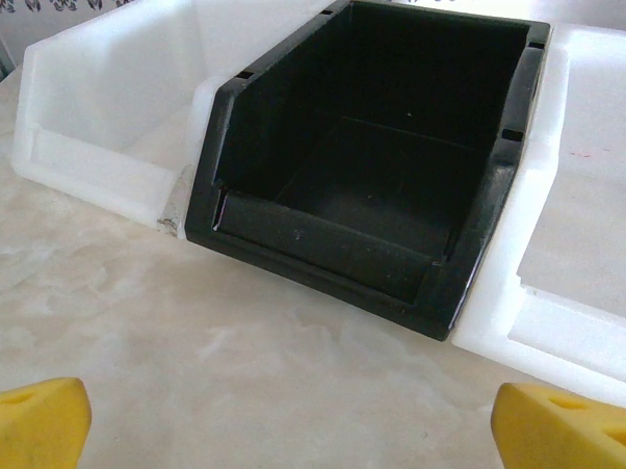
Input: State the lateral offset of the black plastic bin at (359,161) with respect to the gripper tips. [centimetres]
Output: right 4.5 cm
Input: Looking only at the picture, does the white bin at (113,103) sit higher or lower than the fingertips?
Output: higher
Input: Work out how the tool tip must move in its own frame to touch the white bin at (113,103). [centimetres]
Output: left 11.4 cm, up 4.3 cm, forward 20.9 cm
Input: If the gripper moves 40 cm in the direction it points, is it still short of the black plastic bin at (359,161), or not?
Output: nope
